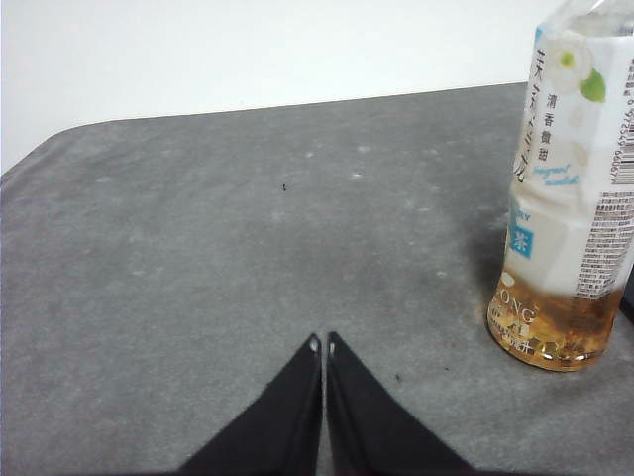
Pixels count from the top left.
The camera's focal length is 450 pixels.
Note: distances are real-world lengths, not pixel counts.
The segment joining the spot at pixel (512, 337) and the spot at pixel (450, 312) has a length of 47 mm.
Along the camera's viewing axis, the spot at pixel (238, 94) is 659 mm out.
The distance from the camera to the spot at pixel (512, 337) comes out to 253 mm.
The distance from the camera to the spot at pixel (472, 210) comes out to 396 mm.
From where the picture was taken, the spot at pixel (196, 169) is about 514 mm away.
The distance from the camera to the spot at pixel (450, 312) is 293 mm.
The spot at pixel (579, 332) has a depth from the camera of 236 mm.
The real-world distance between the spot at pixel (472, 210) and the spot at pixel (579, 332) is approximately 176 mm.
